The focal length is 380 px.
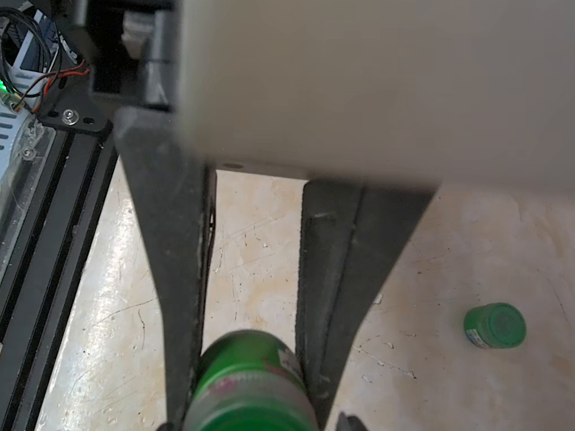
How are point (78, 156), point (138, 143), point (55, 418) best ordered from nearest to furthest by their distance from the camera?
point (138, 143)
point (55, 418)
point (78, 156)

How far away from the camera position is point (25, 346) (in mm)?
297

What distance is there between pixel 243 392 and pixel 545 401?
360 mm

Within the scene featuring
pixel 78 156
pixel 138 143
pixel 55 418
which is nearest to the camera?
pixel 138 143

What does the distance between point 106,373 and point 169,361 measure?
25.1 cm

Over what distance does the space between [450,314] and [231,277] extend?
199 millimetres

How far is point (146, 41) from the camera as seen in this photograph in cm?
8.1

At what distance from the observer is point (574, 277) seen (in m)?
0.384

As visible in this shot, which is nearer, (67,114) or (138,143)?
(138,143)

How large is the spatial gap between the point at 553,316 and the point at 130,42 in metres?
0.413

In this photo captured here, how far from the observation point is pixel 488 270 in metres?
0.374

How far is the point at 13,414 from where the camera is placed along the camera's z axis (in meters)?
0.285

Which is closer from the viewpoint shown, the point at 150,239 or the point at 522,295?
the point at 150,239

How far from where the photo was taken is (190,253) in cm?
8.5

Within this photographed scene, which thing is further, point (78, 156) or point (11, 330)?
point (78, 156)

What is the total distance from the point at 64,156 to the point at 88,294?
13.3cm

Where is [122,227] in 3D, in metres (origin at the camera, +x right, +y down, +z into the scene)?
(-0.152, 0.010, 0.340)

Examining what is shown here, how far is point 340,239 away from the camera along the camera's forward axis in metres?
0.090

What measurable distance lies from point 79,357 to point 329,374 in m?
0.281

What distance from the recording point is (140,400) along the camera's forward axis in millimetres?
296

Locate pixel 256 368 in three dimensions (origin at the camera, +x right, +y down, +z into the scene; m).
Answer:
(-0.008, 0.034, 0.091)

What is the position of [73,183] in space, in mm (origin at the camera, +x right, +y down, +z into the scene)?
(-203, -28, 348)

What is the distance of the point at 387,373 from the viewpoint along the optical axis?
33.0 centimetres
